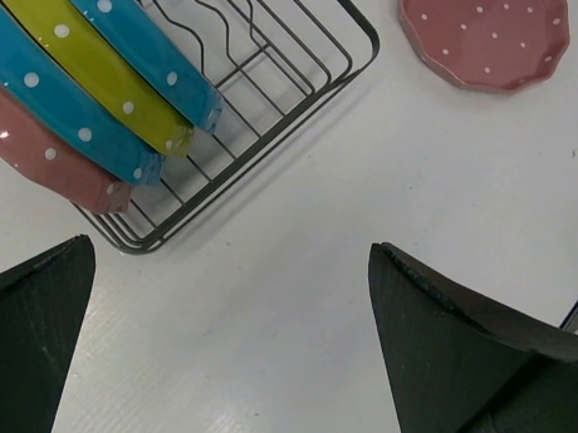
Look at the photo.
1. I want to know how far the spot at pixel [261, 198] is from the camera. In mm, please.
The spot at pixel [261, 198] sits about 443 millimetres away.
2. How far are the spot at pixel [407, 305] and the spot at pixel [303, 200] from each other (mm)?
Around 336 millimetres, point to point.
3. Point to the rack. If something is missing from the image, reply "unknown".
[264, 0]
